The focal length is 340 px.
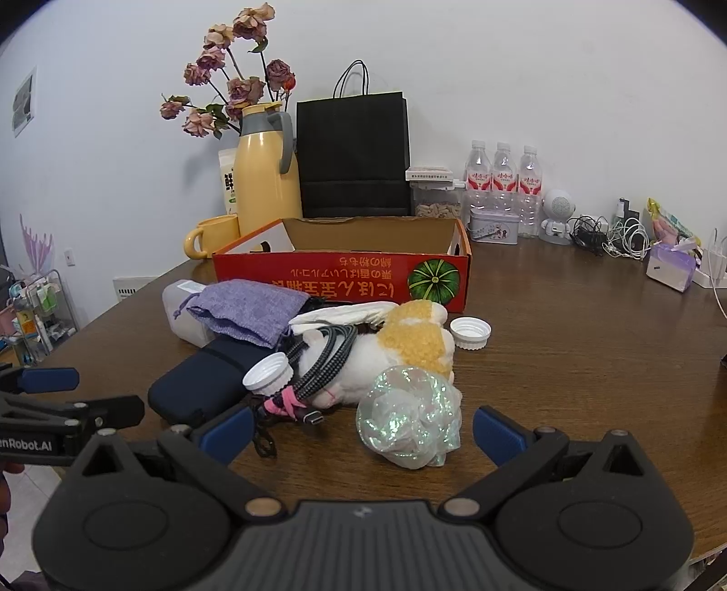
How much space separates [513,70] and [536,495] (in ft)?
2.962

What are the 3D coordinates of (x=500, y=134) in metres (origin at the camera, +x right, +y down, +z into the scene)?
(0.330, -0.470, 0.673)

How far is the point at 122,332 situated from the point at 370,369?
385 mm

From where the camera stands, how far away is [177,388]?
244 mm

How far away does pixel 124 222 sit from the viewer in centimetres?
103.0

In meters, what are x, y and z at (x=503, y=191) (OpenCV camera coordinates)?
(0.325, -0.320, 0.693)

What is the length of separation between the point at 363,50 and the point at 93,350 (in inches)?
33.96

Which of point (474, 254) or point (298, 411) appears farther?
point (474, 254)

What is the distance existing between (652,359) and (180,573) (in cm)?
43.5

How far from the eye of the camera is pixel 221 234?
0.653 metres

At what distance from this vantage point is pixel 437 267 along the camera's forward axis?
14.38 inches

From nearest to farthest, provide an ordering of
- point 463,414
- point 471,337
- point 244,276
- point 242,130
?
point 463,414, point 471,337, point 244,276, point 242,130

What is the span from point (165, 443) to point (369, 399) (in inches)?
5.51

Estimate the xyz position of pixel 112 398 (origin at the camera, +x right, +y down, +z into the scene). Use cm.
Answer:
(-14.1, 3.9, 14.7)

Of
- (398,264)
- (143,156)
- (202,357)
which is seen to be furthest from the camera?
(143,156)

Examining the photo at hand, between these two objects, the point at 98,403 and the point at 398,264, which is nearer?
the point at 98,403

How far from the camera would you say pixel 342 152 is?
2.251 feet

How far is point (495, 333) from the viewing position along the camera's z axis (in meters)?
0.350

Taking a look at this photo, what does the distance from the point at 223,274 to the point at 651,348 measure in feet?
1.840

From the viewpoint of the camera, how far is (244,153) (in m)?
0.584

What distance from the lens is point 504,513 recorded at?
2.04 inches

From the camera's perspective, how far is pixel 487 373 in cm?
29.0

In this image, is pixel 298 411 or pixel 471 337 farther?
pixel 471 337
